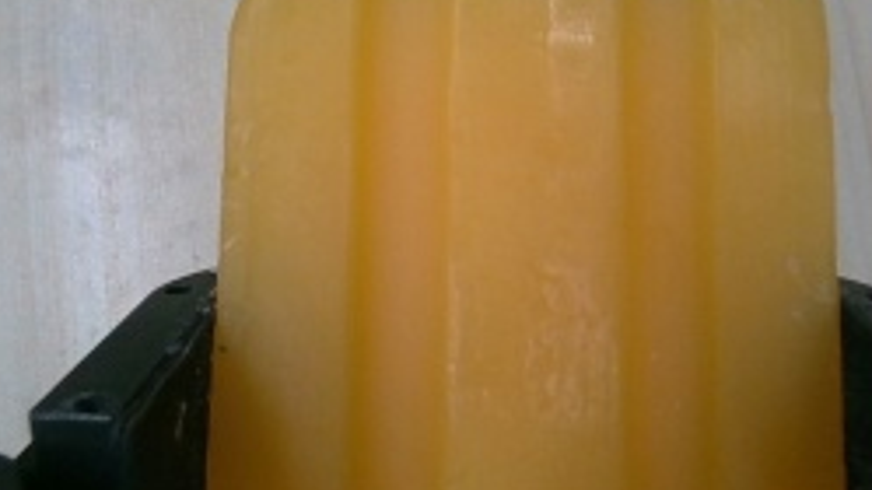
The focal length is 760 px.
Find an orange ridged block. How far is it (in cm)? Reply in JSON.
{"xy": [527, 428], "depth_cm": 7.9}
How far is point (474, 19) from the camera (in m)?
0.084
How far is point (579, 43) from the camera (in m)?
0.085
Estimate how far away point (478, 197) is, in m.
0.082
